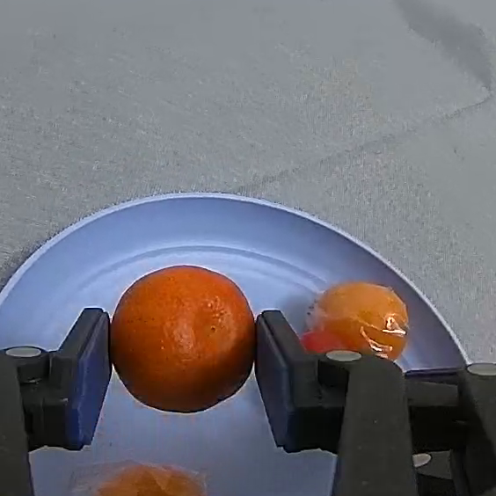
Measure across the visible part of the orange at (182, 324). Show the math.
True size ~ 3.4 cm
Edges: (182, 266), (182, 412)
Size in pixels = 412 - 266 = 146 px
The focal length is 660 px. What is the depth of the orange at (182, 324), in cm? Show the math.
Depth = focal length * true size / size in pixels = 660 * 3.4 / 146 = 15.4 cm
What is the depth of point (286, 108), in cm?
37.7
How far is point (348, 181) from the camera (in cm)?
35.3
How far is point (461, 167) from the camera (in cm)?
38.9
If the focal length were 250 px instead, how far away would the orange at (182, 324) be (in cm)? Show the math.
Depth = focal length * true size / size in pixels = 250 * 3.4 / 146 = 5.8 cm
